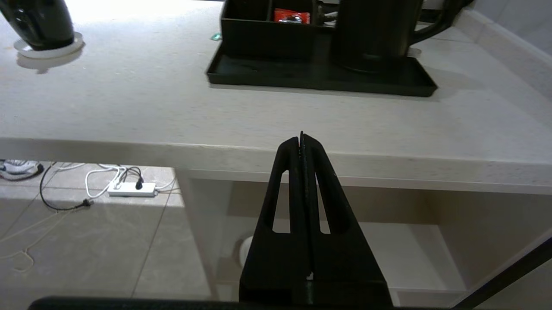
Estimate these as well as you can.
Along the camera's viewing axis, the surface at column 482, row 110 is 40 centimetres out.
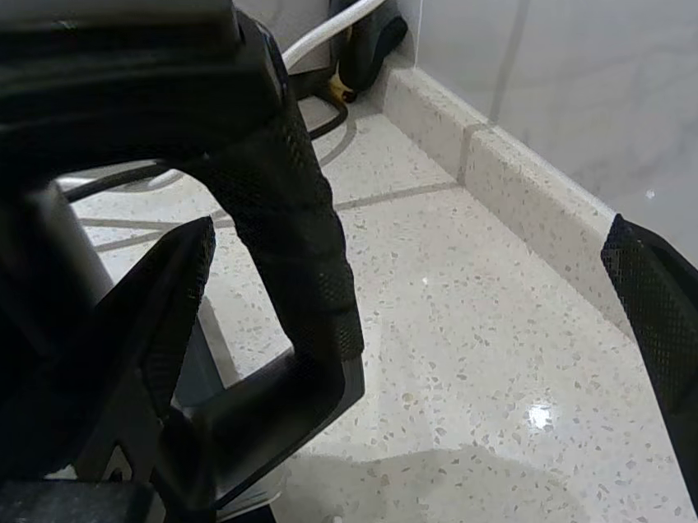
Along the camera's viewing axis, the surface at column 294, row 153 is 10 centimetres out.
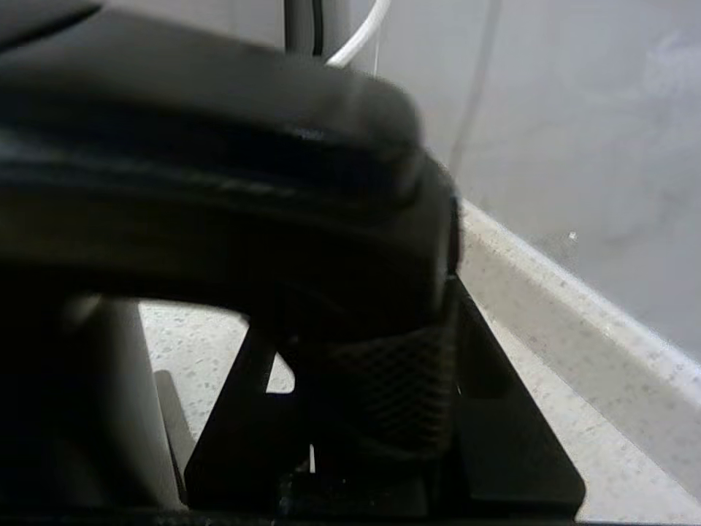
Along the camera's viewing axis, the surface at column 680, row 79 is 19 centimetres out.
